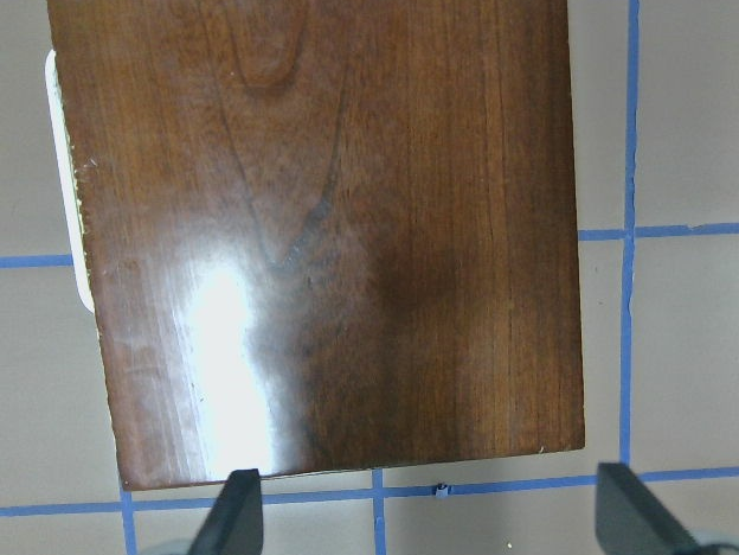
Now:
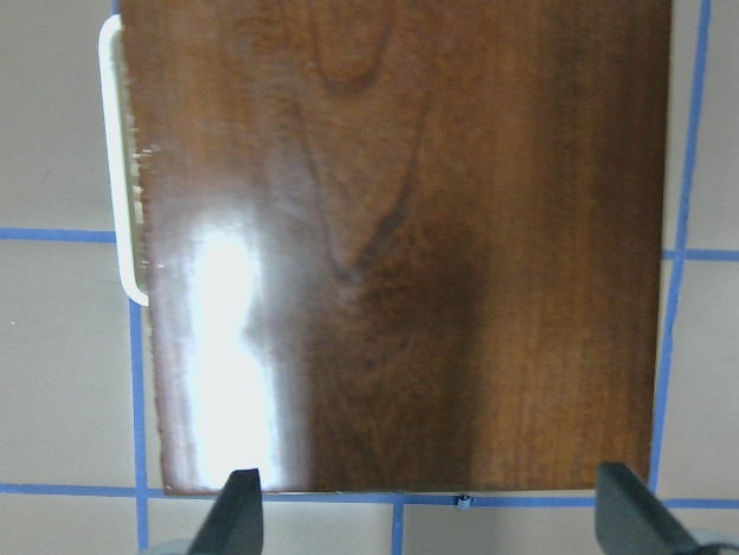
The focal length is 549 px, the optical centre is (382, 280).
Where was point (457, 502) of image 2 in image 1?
[435, 491]
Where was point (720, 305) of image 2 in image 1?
[673, 280]
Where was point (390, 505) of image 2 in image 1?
[369, 501]
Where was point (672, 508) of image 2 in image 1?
[646, 482]
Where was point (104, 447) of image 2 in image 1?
[88, 462]
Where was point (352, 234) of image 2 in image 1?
[282, 228]
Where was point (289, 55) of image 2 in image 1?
[209, 66]
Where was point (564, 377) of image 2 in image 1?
[495, 349]
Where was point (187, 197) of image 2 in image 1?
[126, 204]
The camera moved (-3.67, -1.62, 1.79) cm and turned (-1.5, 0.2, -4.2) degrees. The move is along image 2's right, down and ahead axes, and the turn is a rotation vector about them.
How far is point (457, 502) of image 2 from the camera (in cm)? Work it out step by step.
Same point in image 1: (435, 491)
Lens distortion: small
Without the rotation = (435, 491) rotated by (1.5, -0.2, 4.2) degrees = (418, 478)
Parallax in x = 418 - 457 = -39 px
Pixels from centre = 418 - 382 = 36 px
Depth = (focal length · move right - pixels from centre · move ahead) / parallax = (549 · (-3.67) - 36 · 1.79) / (-39) = (-2014.83 - 64.44) / (-39) = -2079.27 / (-39) = 53.3 cm
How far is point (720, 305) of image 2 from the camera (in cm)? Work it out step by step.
Same point in image 1: (673, 280)
Lens distortion: small
Without the rotation = (673, 280) rotated by (1.5, -0.2, 4.2) degrees = (670, 287)
Parallax in x = 670 - 720 = -50 px
Pixels from centre = 670 - 382 = 288 px
Depth = (focal length · move right - pixels from centre · move ahead) / parallax = (549 · (-3.67) - 288 · 1.79) / (-50) = (-2014.83 - 515.52) / (-50) = -2530.35 / (-50) = 50.6 cm
